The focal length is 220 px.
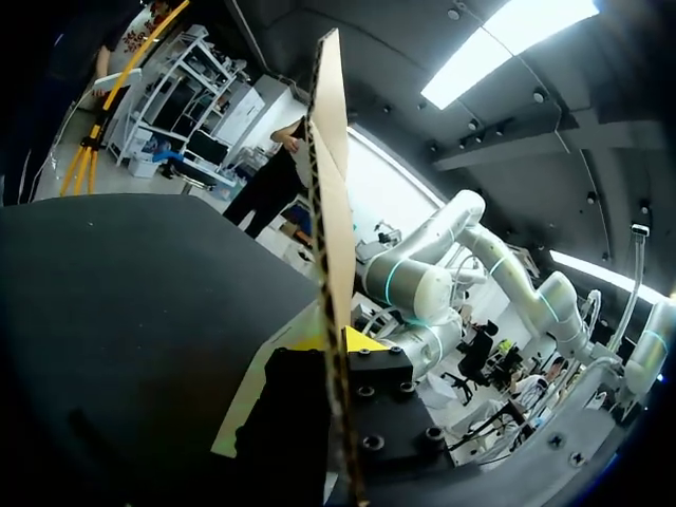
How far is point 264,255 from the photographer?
2.127ft

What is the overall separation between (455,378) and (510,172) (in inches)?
136.10

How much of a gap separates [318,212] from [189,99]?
3478 millimetres

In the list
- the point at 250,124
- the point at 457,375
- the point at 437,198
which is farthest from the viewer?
the point at 437,198

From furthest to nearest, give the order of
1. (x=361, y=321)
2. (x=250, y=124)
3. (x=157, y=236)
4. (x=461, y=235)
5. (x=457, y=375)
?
(x=250, y=124) → (x=457, y=375) → (x=361, y=321) → (x=461, y=235) → (x=157, y=236)

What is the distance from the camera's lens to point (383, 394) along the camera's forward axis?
0.061 meters

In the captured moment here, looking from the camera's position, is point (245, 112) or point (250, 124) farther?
point (250, 124)

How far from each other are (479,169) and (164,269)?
468.5 cm

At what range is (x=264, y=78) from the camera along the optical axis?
3.634 m

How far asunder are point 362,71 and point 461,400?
5.431 metres

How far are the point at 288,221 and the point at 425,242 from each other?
12.893 ft

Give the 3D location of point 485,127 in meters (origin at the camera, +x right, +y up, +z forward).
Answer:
(2.144, 1.782, 2.416)

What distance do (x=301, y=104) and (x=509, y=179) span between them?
15.258 ft

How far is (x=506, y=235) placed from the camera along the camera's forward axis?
460.4cm

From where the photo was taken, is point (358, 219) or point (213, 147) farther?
point (358, 219)

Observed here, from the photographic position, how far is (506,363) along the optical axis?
4056 mm

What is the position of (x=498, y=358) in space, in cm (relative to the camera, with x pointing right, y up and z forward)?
(437.7, -306.2, 446.1)

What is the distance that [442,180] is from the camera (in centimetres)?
446.1

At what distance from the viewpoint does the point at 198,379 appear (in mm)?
184

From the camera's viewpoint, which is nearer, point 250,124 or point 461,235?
point 461,235

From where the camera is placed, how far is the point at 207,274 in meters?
0.372

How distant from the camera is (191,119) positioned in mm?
2397

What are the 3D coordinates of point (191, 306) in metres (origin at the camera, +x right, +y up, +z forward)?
(-0.224, -0.089, 0.276)
